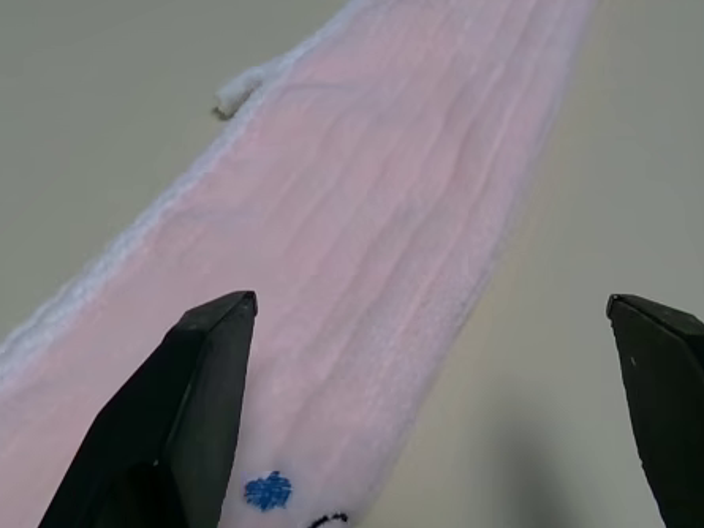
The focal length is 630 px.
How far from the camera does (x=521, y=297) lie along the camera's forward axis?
0.196 m

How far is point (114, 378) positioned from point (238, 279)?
0.152 feet

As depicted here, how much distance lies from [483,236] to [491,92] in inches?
3.17

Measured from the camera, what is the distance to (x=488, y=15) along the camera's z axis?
0.983 ft

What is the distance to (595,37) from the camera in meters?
0.291

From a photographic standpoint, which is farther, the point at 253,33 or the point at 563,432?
the point at 253,33

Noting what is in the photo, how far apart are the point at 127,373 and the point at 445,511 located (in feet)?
0.318

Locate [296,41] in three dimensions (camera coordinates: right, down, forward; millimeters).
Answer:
(-27, -110, 307)

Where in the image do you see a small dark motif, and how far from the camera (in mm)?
[268,490], 158 mm

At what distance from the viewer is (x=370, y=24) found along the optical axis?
0.983ft

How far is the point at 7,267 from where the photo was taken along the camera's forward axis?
0.223 metres

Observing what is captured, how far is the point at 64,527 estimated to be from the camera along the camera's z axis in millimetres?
67

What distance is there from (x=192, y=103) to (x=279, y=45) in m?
0.058

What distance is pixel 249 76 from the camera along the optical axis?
0.945ft

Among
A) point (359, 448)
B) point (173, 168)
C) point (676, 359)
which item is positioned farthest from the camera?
point (173, 168)

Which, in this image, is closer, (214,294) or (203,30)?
(214,294)

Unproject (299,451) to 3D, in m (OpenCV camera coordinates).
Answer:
(-0.014, 0.049, 0.166)

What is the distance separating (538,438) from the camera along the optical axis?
0.166 metres
